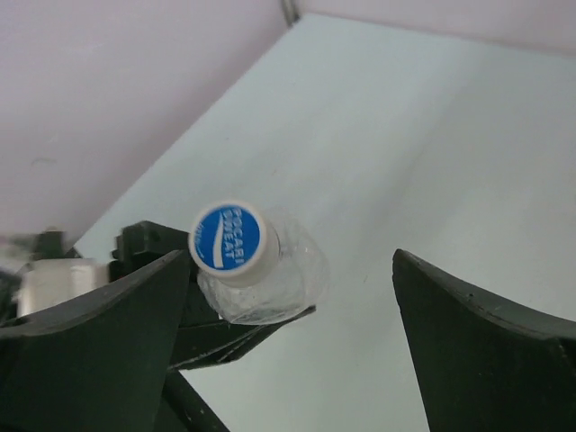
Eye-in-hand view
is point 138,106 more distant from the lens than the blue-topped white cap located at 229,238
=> Yes
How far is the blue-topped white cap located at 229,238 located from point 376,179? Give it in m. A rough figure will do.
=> Roughly 0.42 m
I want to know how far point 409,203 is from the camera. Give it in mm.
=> Roughly 481 mm
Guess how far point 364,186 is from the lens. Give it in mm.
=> Roughly 517 mm
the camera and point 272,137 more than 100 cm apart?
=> No
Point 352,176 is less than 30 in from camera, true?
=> Yes
